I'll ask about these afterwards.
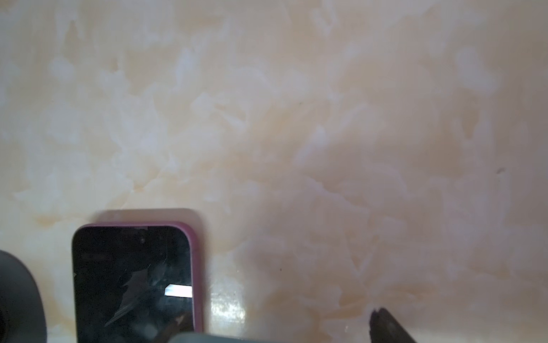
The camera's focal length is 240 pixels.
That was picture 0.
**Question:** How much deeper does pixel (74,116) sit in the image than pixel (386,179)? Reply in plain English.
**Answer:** 2.4 centimetres, approximately.

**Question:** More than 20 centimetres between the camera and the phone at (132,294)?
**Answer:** no

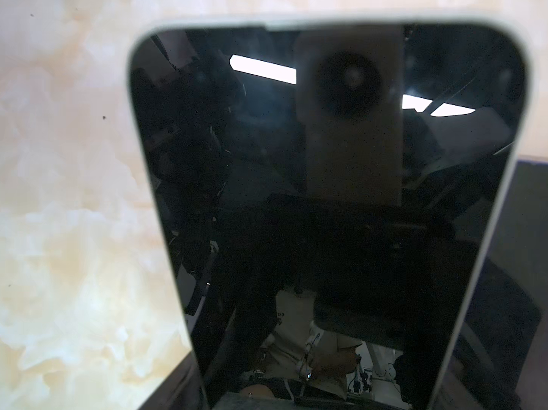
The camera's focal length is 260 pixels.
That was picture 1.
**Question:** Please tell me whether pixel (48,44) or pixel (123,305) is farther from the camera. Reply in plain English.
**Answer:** It's pixel (48,44).

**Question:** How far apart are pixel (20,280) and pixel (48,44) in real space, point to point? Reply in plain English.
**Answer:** My estimate is 12.1 centimetres.

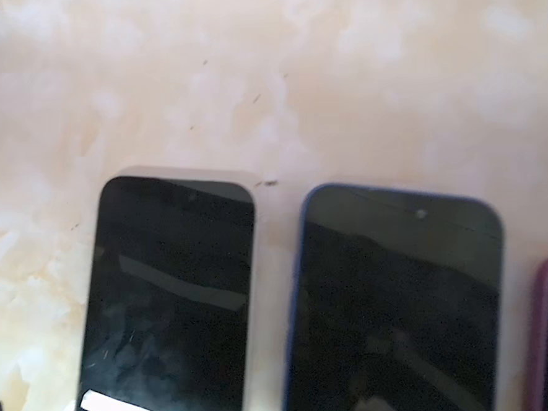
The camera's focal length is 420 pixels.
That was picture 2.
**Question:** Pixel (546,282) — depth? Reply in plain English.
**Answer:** Around 17.5 centimetres.

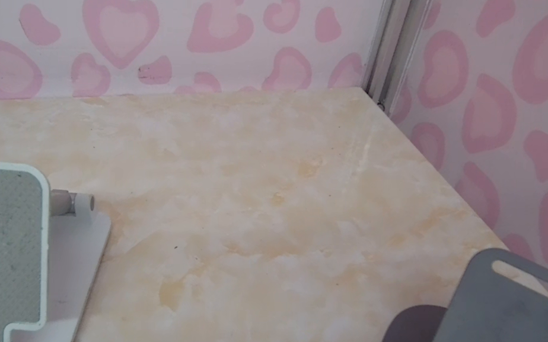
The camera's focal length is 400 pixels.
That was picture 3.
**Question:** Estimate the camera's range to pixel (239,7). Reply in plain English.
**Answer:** Around 42.8 centimetres.

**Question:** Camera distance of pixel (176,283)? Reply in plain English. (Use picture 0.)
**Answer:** 12.3 centimetres, roughly.

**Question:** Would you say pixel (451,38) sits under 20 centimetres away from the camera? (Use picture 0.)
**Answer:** yes

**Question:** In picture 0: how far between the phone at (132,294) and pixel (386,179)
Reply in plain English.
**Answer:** ~14.6 centimetres

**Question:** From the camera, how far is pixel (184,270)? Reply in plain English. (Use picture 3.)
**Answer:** Roughly 24.0 centimetres from the viewpoint.

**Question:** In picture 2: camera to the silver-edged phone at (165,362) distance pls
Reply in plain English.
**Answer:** That's 17.1 centimetres.

